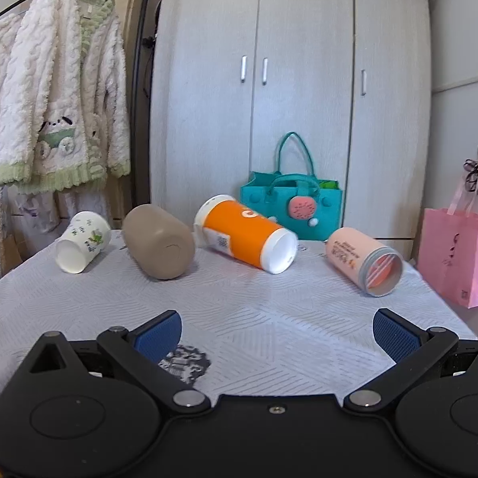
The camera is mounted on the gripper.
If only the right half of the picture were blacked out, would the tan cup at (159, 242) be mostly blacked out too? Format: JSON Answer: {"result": "no"}
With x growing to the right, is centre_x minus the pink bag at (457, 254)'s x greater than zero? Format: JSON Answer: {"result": "no"}
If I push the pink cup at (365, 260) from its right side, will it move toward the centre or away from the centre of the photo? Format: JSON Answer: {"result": "toward the centre"}
